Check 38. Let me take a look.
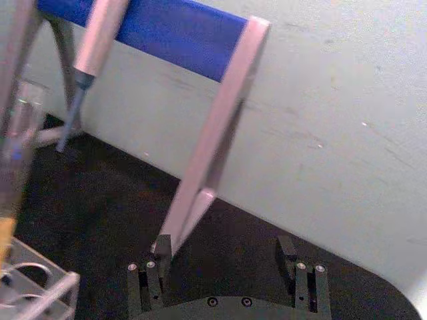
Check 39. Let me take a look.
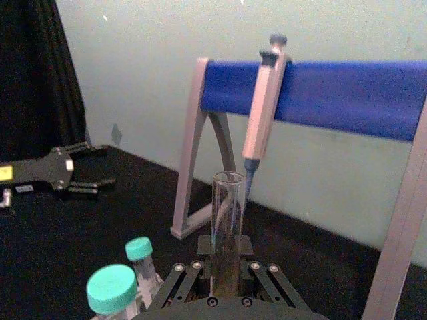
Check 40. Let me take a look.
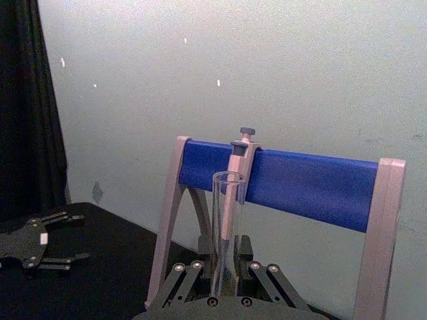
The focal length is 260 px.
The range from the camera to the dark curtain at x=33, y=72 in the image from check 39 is 85.5 centimeters.
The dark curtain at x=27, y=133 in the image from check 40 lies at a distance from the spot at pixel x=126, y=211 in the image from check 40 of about 47.6 centimeters.
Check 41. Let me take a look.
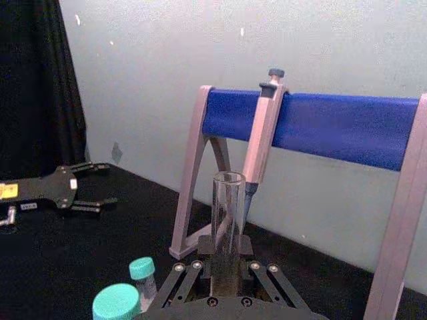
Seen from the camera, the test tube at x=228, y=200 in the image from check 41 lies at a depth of 12.9 centimeters.
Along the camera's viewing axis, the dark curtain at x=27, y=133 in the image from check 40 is 89.1 centimeters out.
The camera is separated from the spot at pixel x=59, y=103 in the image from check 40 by 89.4 centimeters.
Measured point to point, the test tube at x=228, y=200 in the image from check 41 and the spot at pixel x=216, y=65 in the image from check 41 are 43.1 centimeters apart.
